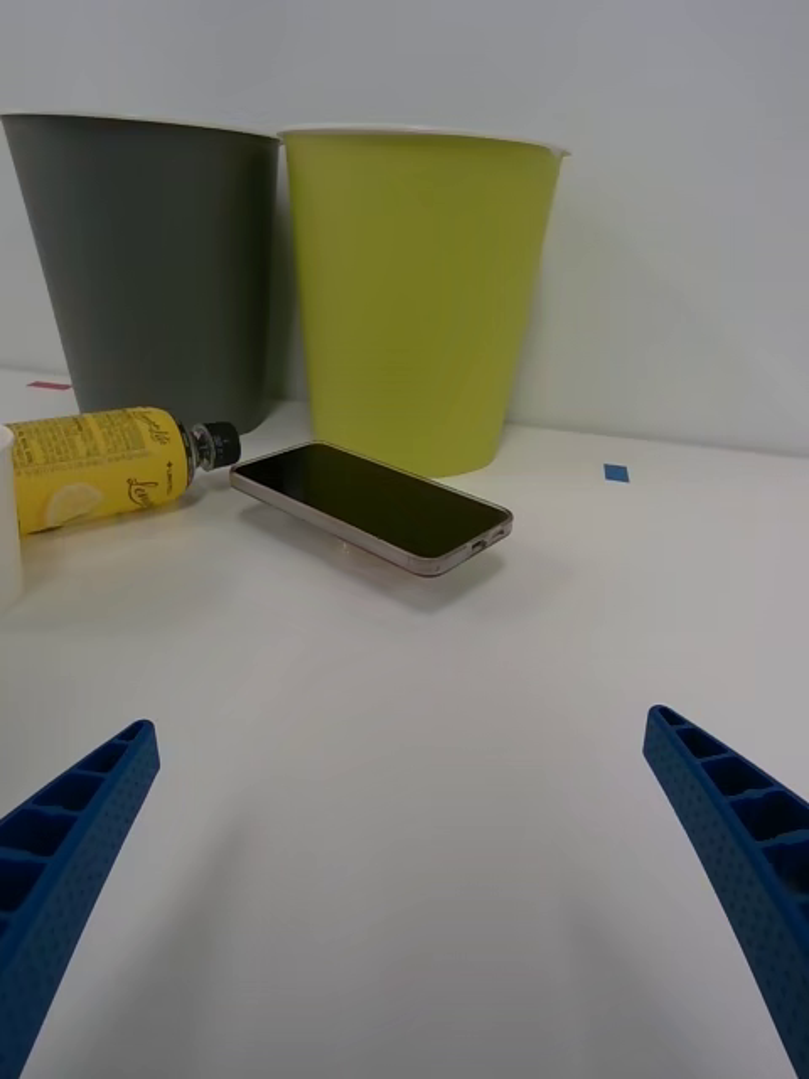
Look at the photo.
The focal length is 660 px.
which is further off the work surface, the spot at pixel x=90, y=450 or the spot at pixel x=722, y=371 the spot at pixel x=722, y=371
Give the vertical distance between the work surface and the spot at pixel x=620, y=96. around 27.6 centimeters
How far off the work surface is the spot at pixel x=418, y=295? around 13.5 centimeters
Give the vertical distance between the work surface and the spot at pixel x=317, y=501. around 3.8 centimeters
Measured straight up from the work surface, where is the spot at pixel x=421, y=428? around 3.8 centimeters
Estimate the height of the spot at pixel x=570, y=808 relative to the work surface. around 0.0 centimeters
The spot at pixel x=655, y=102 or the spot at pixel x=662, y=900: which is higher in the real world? the spot at pixel x=655, y=102
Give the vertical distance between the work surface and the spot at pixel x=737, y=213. around 20.0 centimeters
